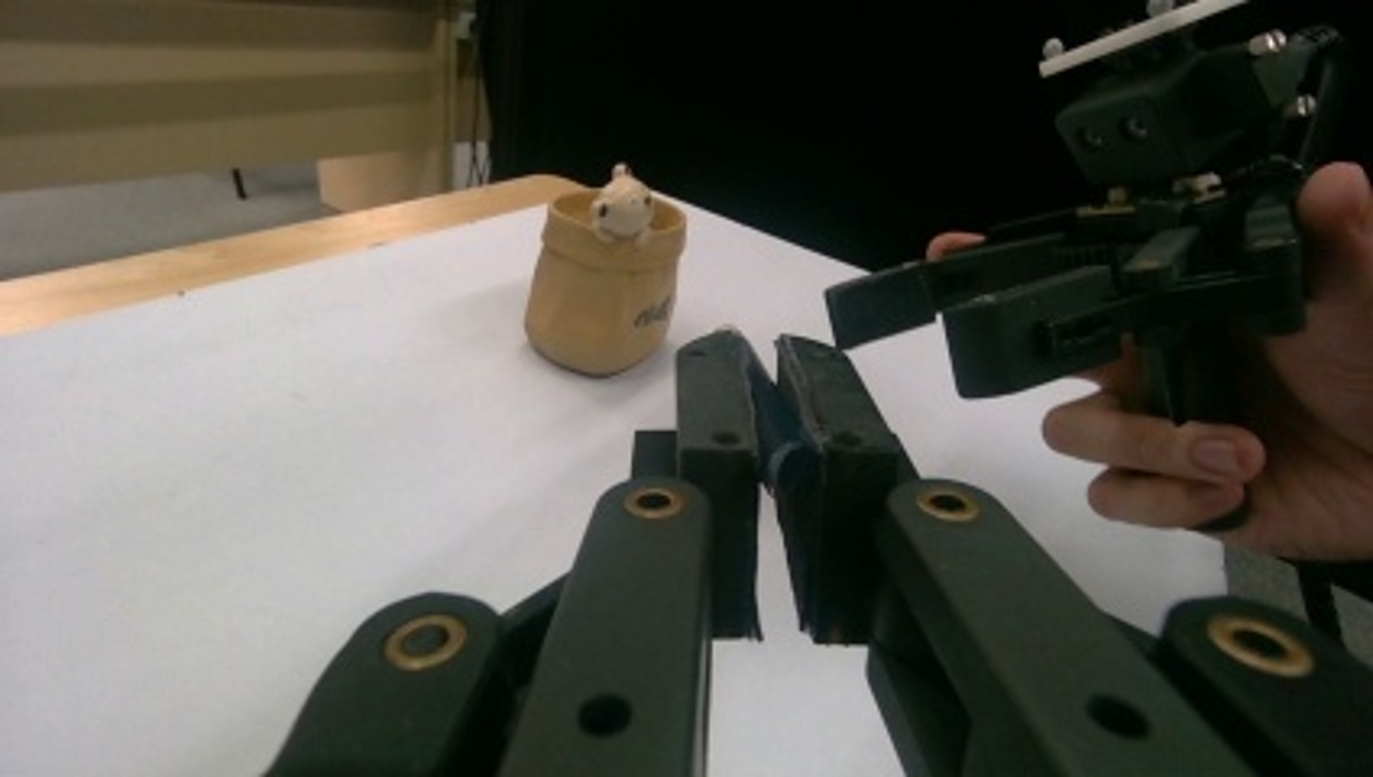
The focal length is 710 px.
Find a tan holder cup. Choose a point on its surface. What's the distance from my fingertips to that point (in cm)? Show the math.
Where the fingertips would meet: at (748, 400), depth ≈ 11.2 cm
Tan holder cup: at (603, 289), depth ≈ 34.6 cm
Forward = object depth - fingertip depth = 34.6 - 11.2 = 23.4 cm
Right of the fingertips ≈ -5.0 cm
Down from the fingertips ≈ -5.1 cm
Distance = sqrt(forward^2 + right^2 + down^2) = sqrt(23.4^2 + (-5.0)^2 + (-5.1)^2) = 24.5 cm
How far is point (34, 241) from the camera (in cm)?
174.1
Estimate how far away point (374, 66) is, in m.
1.616
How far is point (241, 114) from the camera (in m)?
1.437
